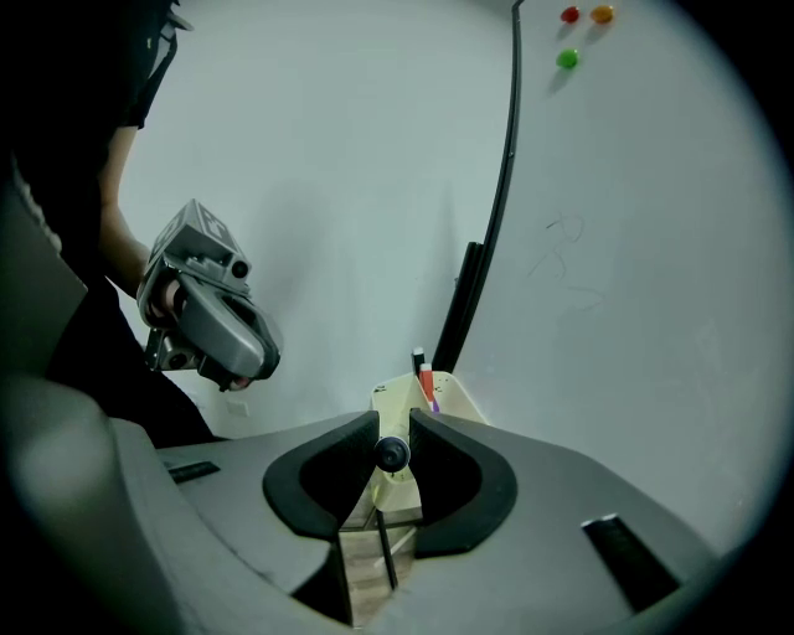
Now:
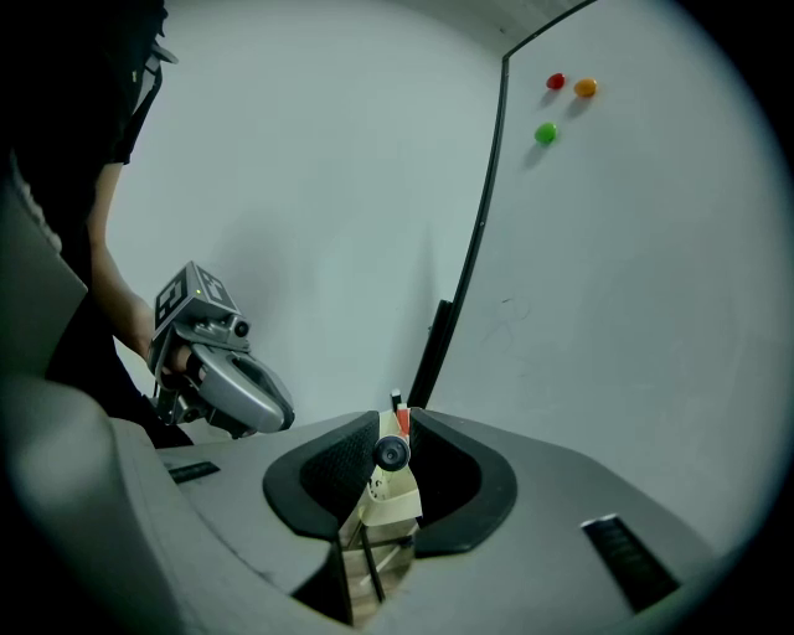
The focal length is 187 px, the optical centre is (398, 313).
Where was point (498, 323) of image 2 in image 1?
[543, 251]
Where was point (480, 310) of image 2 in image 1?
[519, 243]
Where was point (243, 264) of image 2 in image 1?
[256, 238]
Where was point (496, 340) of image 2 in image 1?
[544, 272]
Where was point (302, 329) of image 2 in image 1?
[318, 301]
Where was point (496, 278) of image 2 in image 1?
[535, 203]
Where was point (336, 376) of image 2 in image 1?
[355, 350]
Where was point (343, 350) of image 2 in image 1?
[361, 322]
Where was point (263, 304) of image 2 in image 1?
[277, 277]
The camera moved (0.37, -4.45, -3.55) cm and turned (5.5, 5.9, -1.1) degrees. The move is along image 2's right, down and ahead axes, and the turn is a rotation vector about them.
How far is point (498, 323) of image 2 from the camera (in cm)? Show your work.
Match in image 1: (543, 251)
Lens distortion: too large to triangulate
Depth ≈ 17.6 cm
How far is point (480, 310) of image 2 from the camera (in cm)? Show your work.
Match in image 1: (519, 243)
Lens distortion: too large to triangulate
Depth ≈ 20.2 cm
